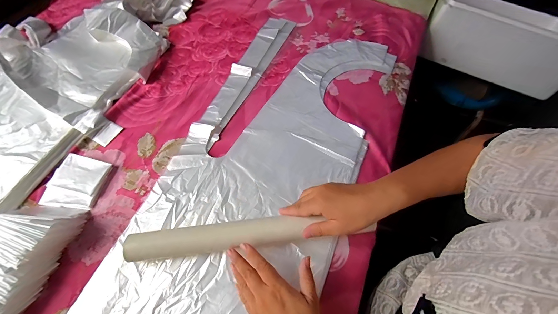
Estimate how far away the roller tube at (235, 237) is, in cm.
34.7
